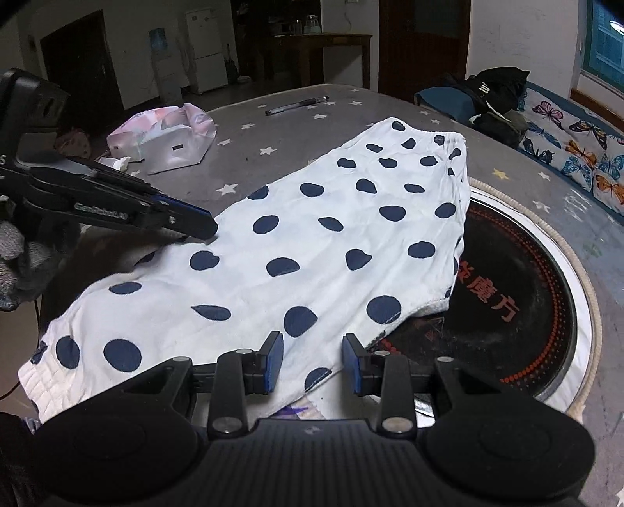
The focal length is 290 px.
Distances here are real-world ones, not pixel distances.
The direct distance between the point at <260, 120> and the point at <101, 129> works out to 453.9 cm.
The range from the camera to the point at <436, 77> is 185.2 cm.
The depth of the point at <279, 162> is 33.8 cm.
From where the picture was taken, the point at <128, 376> is about 12.1 cm away.
The distance separating the point at <279, 162> and the point at <128, 376> is roughly 29.2 cm.
Seen from the camera, the point at <260, 120> lies further off than the point at <85, 304> by about 31.9 cm.
Looking through the camera, the point at <101, 129> is about 316.1 cm away.
